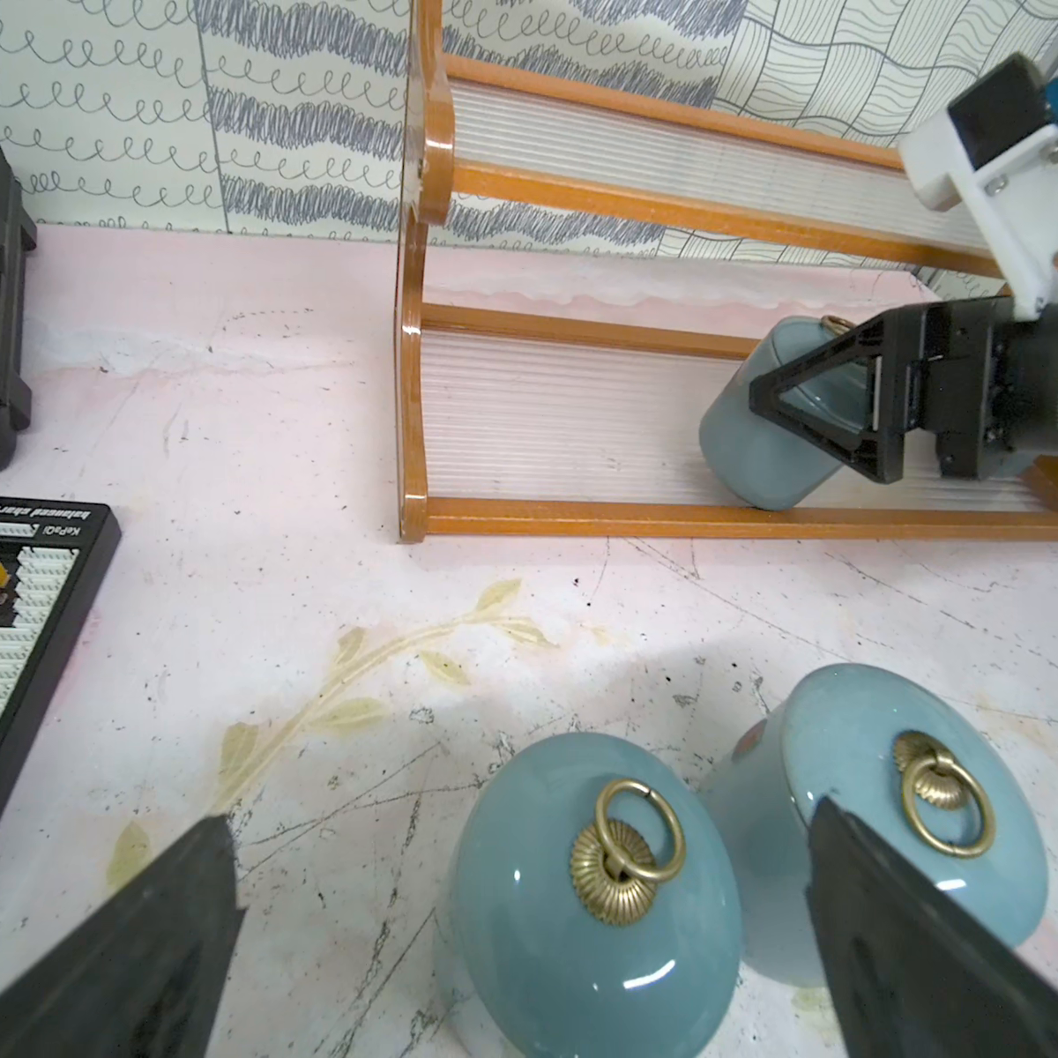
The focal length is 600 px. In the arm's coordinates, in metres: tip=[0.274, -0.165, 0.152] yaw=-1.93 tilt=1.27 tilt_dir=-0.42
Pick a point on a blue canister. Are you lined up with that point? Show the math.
Blue canister: pixel (587, 909)
Where the gripper would land, going straight down: (473, 949)
Gap right in the picture ≈ 0.025 m
Gap up in the picture ≈ 0.005 m
Picture right, in the arm's axes = (cos(yaw), sin(yaw)) = (cos(-1.93), sin(-1.93)) = (-0.352, -0.936)
Picture up, in the arm's axes = (-sin(yaw), cos(yaw)) = (0.936, -0.352)
Move = gap right × picture right + gap up × picture up = 0.025 × (-0.352, -0.936) + 0.005 × (0.936, -0.352) = (-0.004, -0.025) m
Goal = tip + move = (0.274, -0.165) + (-0.004, -0.025) = (0.270, -0.190) m
Distance to move = √((-0.004)² + (-0.025)²) = 0.025 m
Lined up (within 0.02 m)? 0.025 ≥ 0.02, so no
